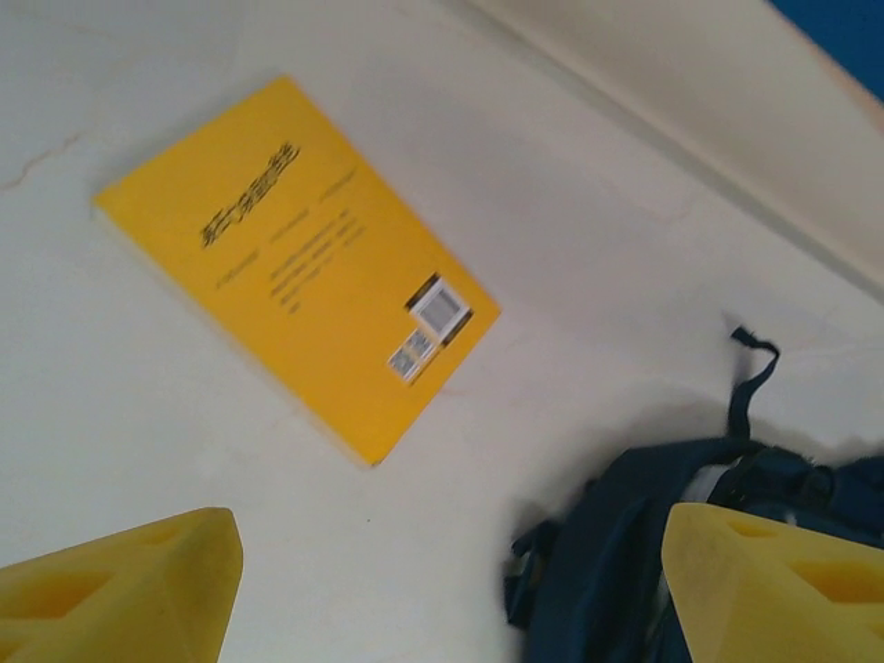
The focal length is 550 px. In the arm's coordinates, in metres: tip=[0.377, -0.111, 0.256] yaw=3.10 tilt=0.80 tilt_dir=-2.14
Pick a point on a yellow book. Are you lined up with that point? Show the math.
Yellow book: at (297, 263)
Going straight down, the gripper lands at: (251, 478)
Offset right in the image ≈ 0.016 m
Offset up in the image ≈ 0.123 m
Image right, in the arm's axes = (cos(yaw), sin(yaw)) = (cos(3.10), sin(3.10)) = (-0.999, 0.042)
Image up, in the arm's axes = (-sin(yaw), cos(yaw)) = (-0.042, -0.999)
Move = offset right × image right + offset up × image up = 0.016 × (-0.999, 0.042) + 0.123 × (-0.042, -0.999) = (-0.021, -0.122) m
Goal = tip + move = (0.377, -0.111) + (-0.021, -0.122) = (0.356, -0.233) m
Distance to move = √((-0.021)² + (-0.122)²) = 0.124 m
Lined up (within 0.02 m)? 0.124 ≥ 0.02, so no
